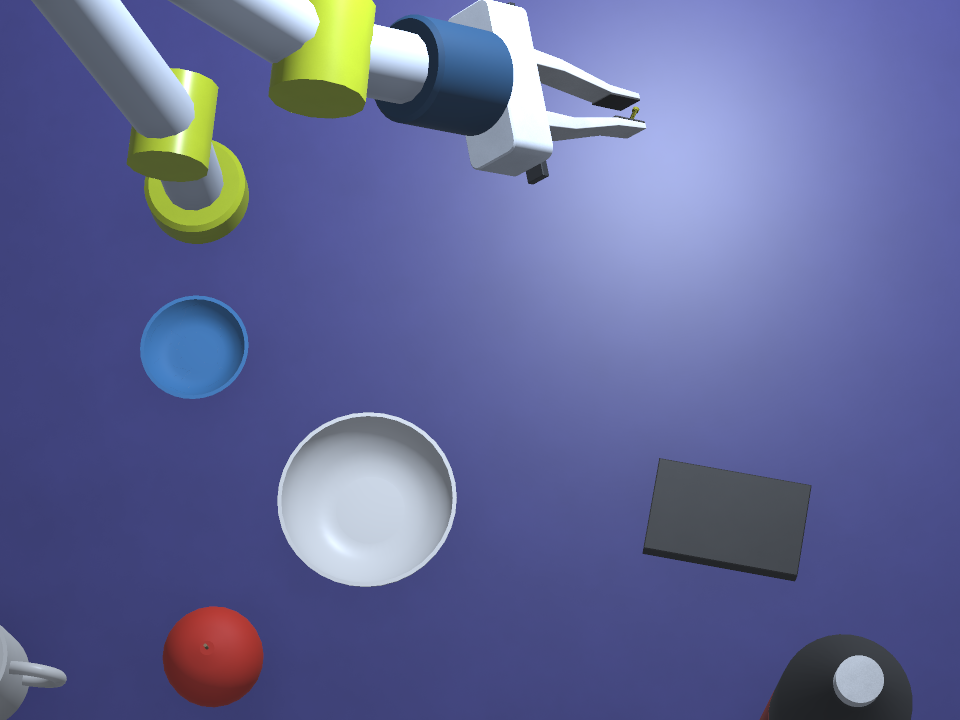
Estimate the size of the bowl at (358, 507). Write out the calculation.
Real size ≈ 13.5 cm
Edge pixels: (304, 562), (429, 437)
Apparent size = √((429 − 304)² + (562 − 437)²) = 177 px
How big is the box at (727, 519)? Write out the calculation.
Real size ≈ 11.6 cm
Edge pixels: (651, 506), (803, 533)
Apparent size = √((803 − 651)² + (533 − 506)²) = 154 px
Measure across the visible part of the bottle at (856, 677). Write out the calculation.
Real size ≈ 8.1 cm
Edge pixels: (781, 677), (906, 677)
Apparent size = 906 − 781 = 125 px
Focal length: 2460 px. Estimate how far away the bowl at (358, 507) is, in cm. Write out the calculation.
Distance from the camera = focal length × real size ÷ apparent size = 2460 × 13.5 ÷ 177 = 187.6 cm
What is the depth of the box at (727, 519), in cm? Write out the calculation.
Distance from the camera = focal length × real size ÷ apparent size = 2460 × 11.6 ÷ 154 = 185.3 cm
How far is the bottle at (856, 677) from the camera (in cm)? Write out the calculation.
Distance from the camera = focal length × real size ÷ apparent size = 2460 × 8.1 ÷ 125 = 159.4 cm
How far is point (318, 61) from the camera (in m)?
1.51
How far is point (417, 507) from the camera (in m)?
1.90
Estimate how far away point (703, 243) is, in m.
1.96
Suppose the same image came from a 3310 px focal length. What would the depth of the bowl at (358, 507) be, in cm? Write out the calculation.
Distance from the camera = focal length × real size ÷ apparent size = 3310 × 13.5 ÷ 177 = 252.5 cm
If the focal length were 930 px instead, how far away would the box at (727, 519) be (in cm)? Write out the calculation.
Distance from the camera = focal length × real size ÷ apparent size = 930 × 11.6 ÷ 154 = 70.1 cm
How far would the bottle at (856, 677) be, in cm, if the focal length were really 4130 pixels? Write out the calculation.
Distance from the camera = focal length × real size ÷ apparent size = 4130 × 8.1 ÷ 125 = 267.6 cm
